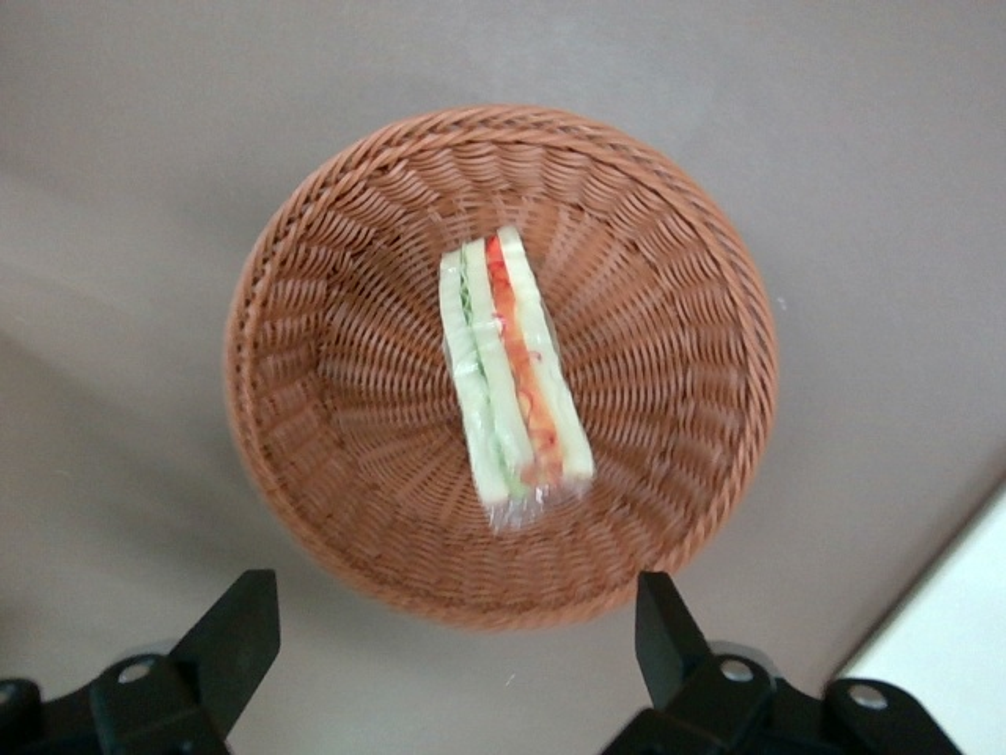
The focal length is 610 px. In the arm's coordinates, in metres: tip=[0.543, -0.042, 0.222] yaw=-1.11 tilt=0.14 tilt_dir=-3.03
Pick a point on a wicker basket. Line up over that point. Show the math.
Wicker basket: at (340, 392)
Where the gripper would land: (489, 434)
Offset right in the picture ≈ -0.099 m
Offset up in the picture ≈ -0.015 m (as if seen from straight overhead; perspective puts the point's pixel above the landing spot)
Picture right, in the arm's axes = (cos(yaw), sin(yaw)) = (cos(-1.11), sin(-1.11)) = (0.445, -0.896)
Picture up, in the arm's axes = (-sin(yaw), cos(yaw)) = (0.896, 0.445)
Move = offset right × picture right + offset up × picture up = -0.099 × (0.445, -0.896) + (-0.015) × (0.896, 0.445) = (-0.057, 0.082) m
New position = tip + move = (0.543, -0.042) + (-0.057, 0.082) = (0.486, 0.040) m
Distance to move = √((-0.057)² + 0.082²) = 0.100 m
Lined up already (within 0.02 m)? 0.100 ≥ 0.02, so no
